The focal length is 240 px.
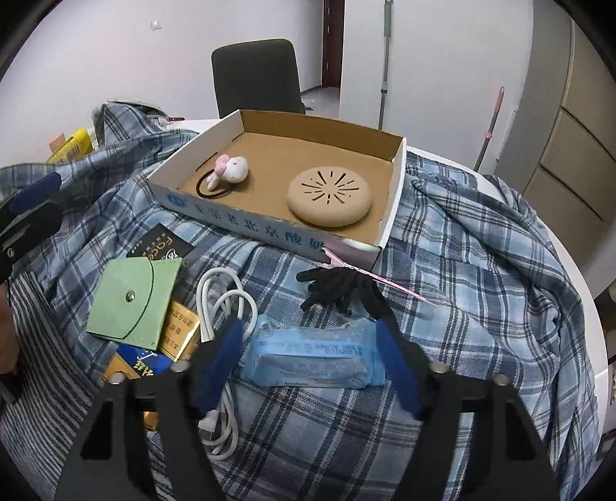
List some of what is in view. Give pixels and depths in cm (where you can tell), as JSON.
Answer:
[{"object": "blue wrapped pack", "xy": [314, 357], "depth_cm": 12.0}, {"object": "bunny hair tie", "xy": [227, 174]}, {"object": "plaid shirt", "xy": [481, 262], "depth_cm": 19.0}, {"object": "black hair ties", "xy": [335, 287]}, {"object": "cardboard box", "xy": [397, 181], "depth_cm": 20.1}]

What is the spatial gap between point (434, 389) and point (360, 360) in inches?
2.35

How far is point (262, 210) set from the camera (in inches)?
8.81

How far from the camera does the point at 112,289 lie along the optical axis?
14.3cm

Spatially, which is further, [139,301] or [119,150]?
[119,150]

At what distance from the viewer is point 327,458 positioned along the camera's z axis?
0.332ft

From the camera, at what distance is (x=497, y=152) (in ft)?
2.876

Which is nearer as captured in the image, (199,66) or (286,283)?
(286,283)

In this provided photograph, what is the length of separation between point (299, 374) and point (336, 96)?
3827 millimetres

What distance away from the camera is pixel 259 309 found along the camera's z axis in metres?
0.162

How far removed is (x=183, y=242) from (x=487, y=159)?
1444 millimetres

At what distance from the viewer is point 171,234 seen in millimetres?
181

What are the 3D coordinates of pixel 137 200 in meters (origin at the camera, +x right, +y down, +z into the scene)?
(-0.203, -0.068, 0.224)

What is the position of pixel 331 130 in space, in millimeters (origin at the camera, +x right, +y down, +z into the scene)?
(32, -165, 275)

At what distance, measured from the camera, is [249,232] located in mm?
195

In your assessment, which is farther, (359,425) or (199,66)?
(199,66)

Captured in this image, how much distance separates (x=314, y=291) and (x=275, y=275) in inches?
1.56

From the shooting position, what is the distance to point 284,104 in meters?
0.926
